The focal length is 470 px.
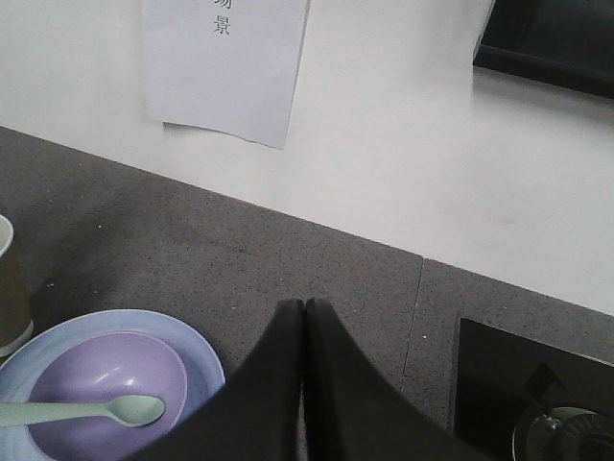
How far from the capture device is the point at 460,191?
0.65 metres

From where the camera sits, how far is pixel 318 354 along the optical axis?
0.09 metres

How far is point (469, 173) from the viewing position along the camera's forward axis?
0.63 m

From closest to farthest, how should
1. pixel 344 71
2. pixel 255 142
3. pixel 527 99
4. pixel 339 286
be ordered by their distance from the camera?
pixel 527 99
pixel 344 71
pixel 339 286
pixel 255 142

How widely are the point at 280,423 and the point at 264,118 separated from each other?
0.64 meters

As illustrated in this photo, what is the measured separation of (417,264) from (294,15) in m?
0.39

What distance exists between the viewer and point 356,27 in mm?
574

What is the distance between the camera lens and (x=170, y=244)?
675 mm

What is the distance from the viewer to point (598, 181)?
0.59 m

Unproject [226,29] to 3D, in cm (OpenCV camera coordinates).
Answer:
(-10.3, -24.1, 61.7)

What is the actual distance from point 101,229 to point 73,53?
0.886 ft

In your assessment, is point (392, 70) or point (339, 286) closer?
point (392, 70)

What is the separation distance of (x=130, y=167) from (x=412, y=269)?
0.49 meters

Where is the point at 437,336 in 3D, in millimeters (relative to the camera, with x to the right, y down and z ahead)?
(167, 154, 609)

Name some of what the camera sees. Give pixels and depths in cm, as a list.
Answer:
- white paper sheet (226, 66): 64.6 cm

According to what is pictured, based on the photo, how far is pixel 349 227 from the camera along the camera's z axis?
29.31 inches

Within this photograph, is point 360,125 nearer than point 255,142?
Yes

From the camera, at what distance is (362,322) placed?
24.06 inches
